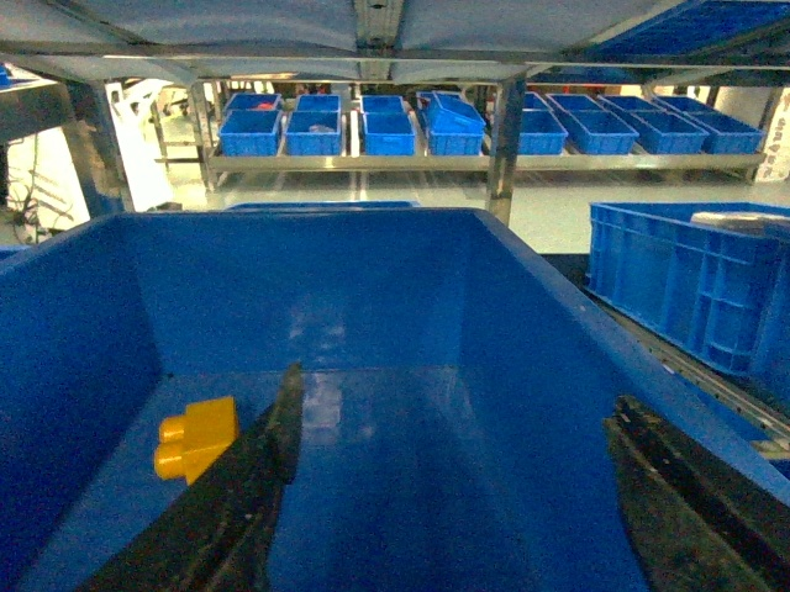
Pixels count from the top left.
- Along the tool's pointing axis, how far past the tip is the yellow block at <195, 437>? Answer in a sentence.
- The approach-axis offset between the TCP and the yellow block at <195, 437> is 18.9 centimetres.
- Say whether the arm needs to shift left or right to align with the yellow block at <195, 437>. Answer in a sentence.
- With respect to the fingers, the yellow block at <195, 437> is located on the left.
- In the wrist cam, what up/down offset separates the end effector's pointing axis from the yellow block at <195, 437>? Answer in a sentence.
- Aligning the fingers with the yellow block at <195, 437>, as seen in the wrist camera, takes a vertical move of 19.6 centimetres down.
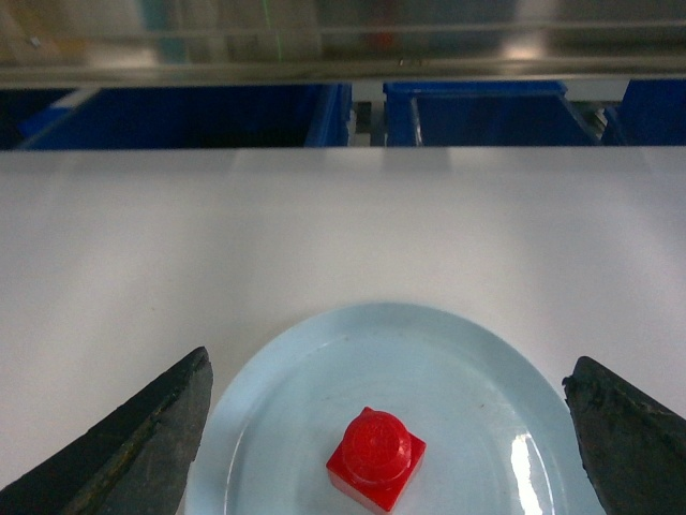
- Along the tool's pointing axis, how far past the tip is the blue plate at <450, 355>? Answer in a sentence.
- The approach-axis offset between the TCP and the blue plate at <450, 355> is 11.4 centimetres.
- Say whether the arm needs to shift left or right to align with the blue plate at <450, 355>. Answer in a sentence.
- With respect to the fingers, the blue plate at <450, 355> is located on the right.
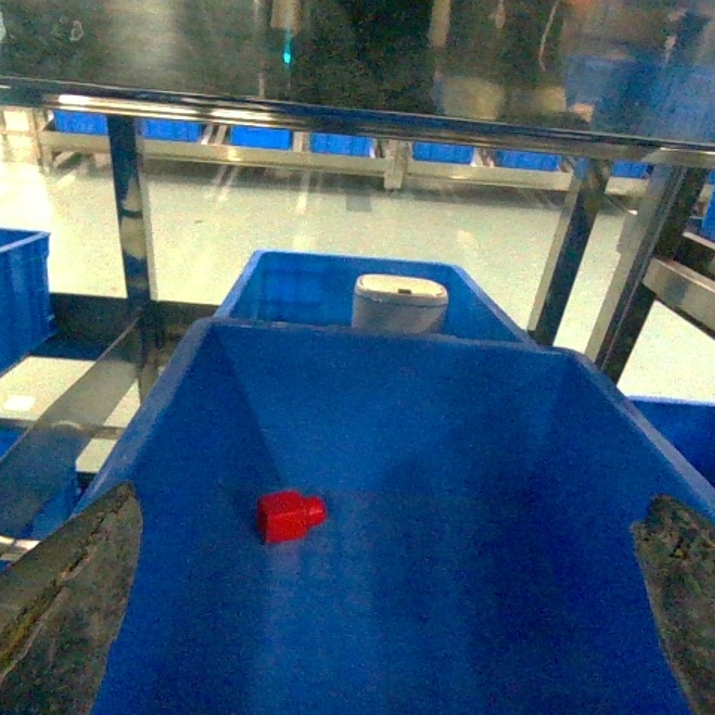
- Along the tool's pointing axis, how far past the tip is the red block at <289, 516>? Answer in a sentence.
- The approach-axis offset between the TCP and the red block at <289, 516> is 30.8 centimetres.
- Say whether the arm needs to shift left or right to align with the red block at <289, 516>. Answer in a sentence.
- With respect to the fingers, the red block at <289, 516> is located on the left.
